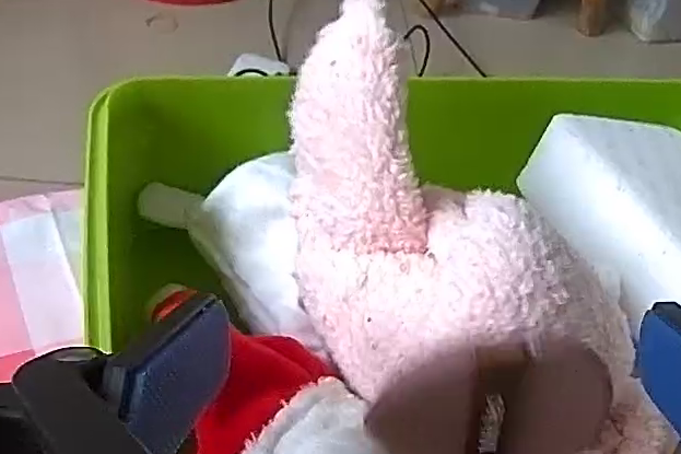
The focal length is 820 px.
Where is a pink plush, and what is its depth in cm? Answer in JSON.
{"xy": [408, 274], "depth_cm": 19.3}
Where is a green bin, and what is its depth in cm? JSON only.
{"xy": [153, 130], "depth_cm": 25.7}
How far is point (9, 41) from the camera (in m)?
0.834
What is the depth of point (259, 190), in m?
0.240
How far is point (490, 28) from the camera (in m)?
1.053
